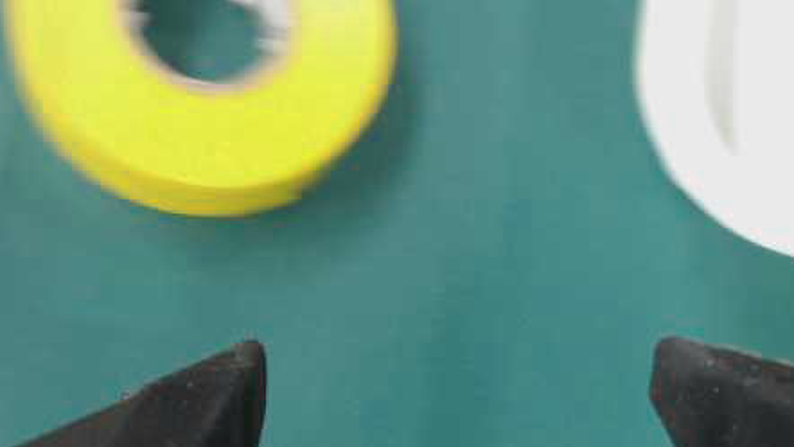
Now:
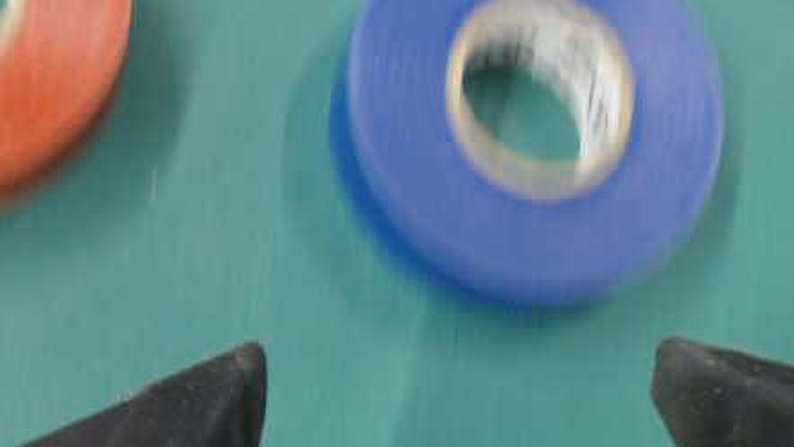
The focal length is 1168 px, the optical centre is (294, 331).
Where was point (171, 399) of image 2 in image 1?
on the gripper
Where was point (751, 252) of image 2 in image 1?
out of view
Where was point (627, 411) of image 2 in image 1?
out of view
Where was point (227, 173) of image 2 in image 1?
out of view
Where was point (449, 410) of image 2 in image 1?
out of view
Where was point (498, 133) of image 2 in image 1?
out of view
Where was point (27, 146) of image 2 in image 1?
out of view
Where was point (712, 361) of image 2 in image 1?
on the gripper
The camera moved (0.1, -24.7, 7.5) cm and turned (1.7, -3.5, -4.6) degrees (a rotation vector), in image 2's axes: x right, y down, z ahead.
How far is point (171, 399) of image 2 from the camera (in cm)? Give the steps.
Match in image 1: it moves with the camera, so can't triangulate
Depth by eye ~ 12.2 cm
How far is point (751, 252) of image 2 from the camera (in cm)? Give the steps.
Match in image 1: out of view, so can't triangulate
Depth by eye ~ 24.3 cm
